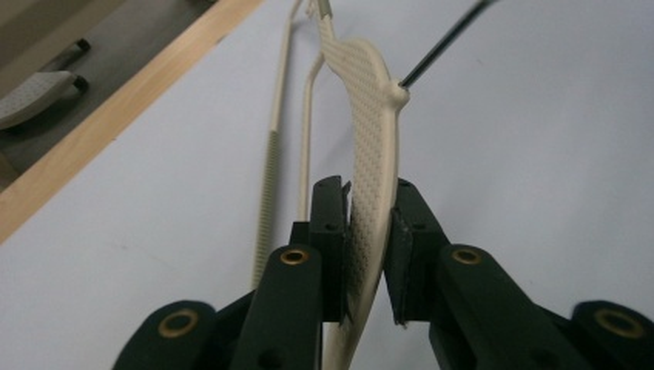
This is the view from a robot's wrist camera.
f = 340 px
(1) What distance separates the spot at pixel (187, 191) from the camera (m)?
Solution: 0.228 m
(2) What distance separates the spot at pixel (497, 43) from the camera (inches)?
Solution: 8.8 in
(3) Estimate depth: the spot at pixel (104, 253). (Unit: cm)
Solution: 22.0 cm
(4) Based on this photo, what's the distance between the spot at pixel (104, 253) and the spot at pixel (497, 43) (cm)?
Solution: 29.7 cm
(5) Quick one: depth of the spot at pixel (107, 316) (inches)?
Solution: 7.7 in
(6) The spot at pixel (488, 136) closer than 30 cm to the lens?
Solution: yes
